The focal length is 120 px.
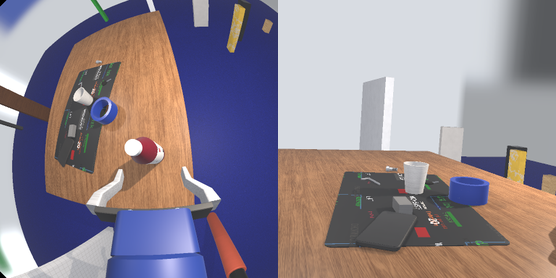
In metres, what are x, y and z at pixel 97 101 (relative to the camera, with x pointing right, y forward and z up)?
(-0.165, 0.460, 0.146)

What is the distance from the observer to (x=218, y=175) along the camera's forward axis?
831 mm

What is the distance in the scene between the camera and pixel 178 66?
1.129 meters

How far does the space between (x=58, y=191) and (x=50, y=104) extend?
6.745 feet

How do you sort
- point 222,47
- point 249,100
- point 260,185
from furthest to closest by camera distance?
point 222,47, point 249,100, point 260,185

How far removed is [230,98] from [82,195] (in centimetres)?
131.8

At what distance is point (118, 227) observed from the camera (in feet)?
0.216

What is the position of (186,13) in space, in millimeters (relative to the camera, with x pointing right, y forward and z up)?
(774, 1285, 2268)

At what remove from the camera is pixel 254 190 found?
673 millimetres

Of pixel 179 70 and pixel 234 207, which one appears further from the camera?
pixel 179 70

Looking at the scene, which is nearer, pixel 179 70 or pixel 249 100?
pixel 249 100

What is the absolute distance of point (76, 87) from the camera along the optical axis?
0.614m

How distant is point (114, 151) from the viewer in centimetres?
44.8

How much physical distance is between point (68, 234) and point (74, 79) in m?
1.981

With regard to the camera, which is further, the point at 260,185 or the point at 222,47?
the point at 222,47

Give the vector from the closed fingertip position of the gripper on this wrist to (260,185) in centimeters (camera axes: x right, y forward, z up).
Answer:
(103.5, 52.1, -37.4)

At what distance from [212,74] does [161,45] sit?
0.839 meters

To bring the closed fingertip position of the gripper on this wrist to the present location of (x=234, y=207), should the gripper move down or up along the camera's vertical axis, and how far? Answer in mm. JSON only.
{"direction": "down", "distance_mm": 546}

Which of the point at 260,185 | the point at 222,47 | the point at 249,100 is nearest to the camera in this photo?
the point at 260,185

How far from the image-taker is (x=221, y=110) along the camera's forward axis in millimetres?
910

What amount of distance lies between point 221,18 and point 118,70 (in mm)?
2299

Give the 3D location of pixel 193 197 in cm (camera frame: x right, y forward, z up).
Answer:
(16.4, 32.6, -18.1)

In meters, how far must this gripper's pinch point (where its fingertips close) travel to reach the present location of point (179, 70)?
1.297

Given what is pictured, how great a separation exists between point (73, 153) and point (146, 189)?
1.202ft

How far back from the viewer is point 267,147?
0.683 meters

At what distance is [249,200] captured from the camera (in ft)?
2.207
